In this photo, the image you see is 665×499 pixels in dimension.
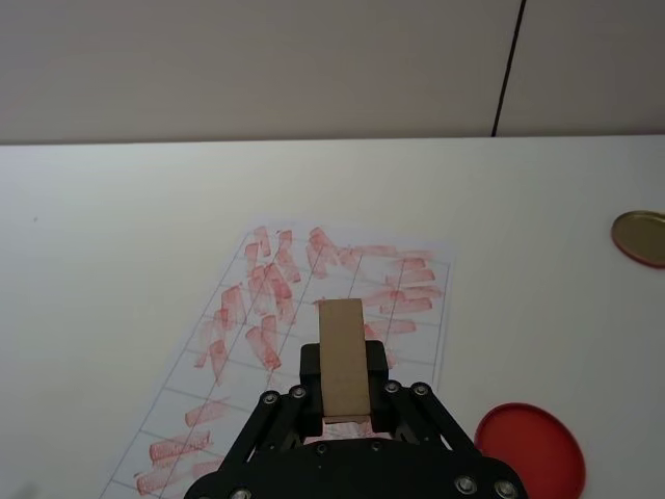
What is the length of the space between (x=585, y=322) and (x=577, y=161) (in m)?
0.198

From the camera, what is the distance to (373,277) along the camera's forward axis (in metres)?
0.360

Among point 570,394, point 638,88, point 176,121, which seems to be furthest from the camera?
point 176,121

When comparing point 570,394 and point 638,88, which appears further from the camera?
point 638,88

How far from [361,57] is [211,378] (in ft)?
1.120

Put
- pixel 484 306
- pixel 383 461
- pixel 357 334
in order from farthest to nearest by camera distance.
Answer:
pixel 484 306 > pixel 357 334 > pixel 383 461

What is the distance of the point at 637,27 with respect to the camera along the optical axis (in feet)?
1.237

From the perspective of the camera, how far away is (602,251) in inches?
14.09

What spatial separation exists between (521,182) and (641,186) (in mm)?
113

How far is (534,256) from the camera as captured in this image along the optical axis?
1.184ft

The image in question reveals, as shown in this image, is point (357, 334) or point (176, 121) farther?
point (176, 121)

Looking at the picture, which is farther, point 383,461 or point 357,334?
point 357,334

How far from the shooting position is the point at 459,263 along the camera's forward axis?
0.363 meters

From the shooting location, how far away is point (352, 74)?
0.438m

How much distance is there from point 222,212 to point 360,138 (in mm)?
189

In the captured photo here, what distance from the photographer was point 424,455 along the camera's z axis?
4.46 inches

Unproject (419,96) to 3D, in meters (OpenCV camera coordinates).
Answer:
(0.097, -0.168, 0.449)

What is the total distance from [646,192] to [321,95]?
1.133ft

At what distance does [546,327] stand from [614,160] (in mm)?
229

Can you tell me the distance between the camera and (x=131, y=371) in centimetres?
32.4

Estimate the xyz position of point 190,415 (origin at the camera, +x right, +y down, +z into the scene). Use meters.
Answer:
(-0.103, 0.122, 0.298)

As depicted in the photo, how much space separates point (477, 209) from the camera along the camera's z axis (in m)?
0.399

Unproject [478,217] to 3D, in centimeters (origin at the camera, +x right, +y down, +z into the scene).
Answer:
(14.2, -3.0, 39.4)
